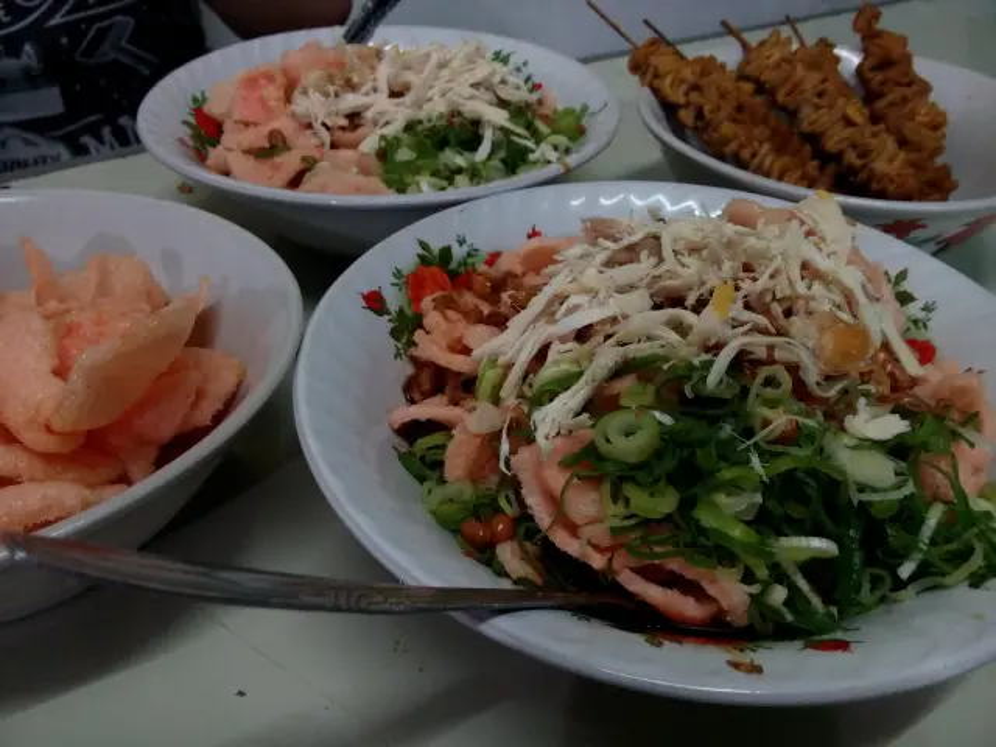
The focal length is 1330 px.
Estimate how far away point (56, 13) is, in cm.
72.1
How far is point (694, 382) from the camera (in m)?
0.409
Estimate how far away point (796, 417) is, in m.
0.406
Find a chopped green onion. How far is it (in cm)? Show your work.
Position in the image: (922, 540)
Opposite edges: (903, 579), (942, 503)
Size in the image = √((942 − 903)² + (579 − 503)²) = 85 px
True size ≈ 2.6 cm
Depth = focal length × true size ÷ size in the image = 1330 × 2.6 ÷ 85 = 40.7 cm
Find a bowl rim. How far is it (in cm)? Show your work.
Position in the image: (385, 203)
Opposite edges: (142, 137), (618, 123)
Size in the image = √((618 − 142)² + (137 − 123)²) = 476 px
True size ≈ 19.4 cm
Depth = focal length × true size ÷ size in the image = 1330 × 19.4 ÷ 476 = 54.2 cm
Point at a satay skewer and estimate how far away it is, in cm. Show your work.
Position in the image: (828, 115)
Opposite edges: (724, 21), (918, 198)
Size in the image = √((918 − 724)² + (198 − 21)²) = 263 px
True size ≈ 11.7 cm
Depth = focal length × true size ÷ size in the image = 1330 × 11.7 ÷ 263 = 59.2 cm
